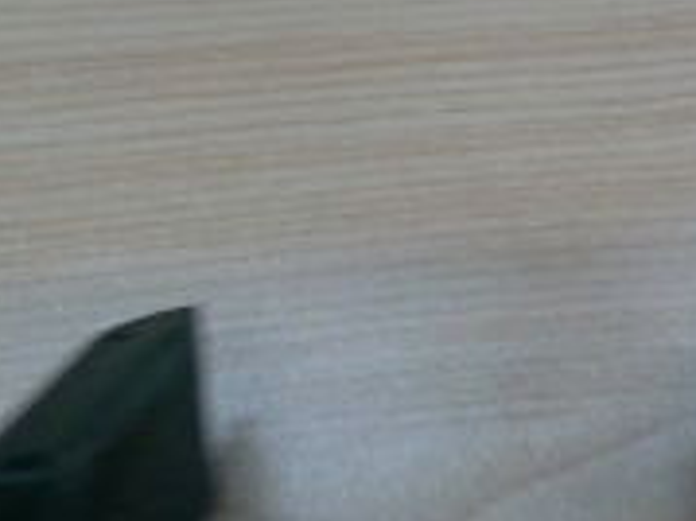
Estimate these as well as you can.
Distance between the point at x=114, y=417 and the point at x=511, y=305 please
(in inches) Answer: About 2.4 inches.
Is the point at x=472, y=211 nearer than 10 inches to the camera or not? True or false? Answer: True
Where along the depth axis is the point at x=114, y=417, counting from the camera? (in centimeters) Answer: Looks like 7.0 centimeters.
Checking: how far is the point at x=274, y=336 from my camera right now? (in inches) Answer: 4.5 inches.
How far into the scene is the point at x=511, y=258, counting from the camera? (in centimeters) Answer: 11.8 centimeters or so.
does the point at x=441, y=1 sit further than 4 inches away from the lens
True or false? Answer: True
